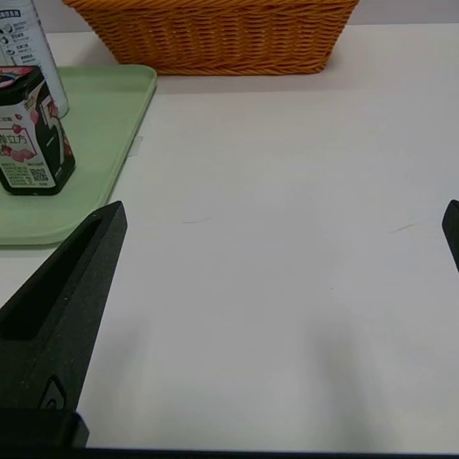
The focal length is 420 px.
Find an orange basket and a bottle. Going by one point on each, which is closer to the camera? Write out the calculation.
Orange basket: pixel (191, 37), depth ≈ 41.2 cm
Bottle: pixel (4, 20), depth ≈ 31.2 cm
Depths: 31.2 < 41.2
Closer: bottle
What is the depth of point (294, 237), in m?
0.256
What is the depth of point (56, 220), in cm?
27.0
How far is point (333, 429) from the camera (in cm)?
16.9
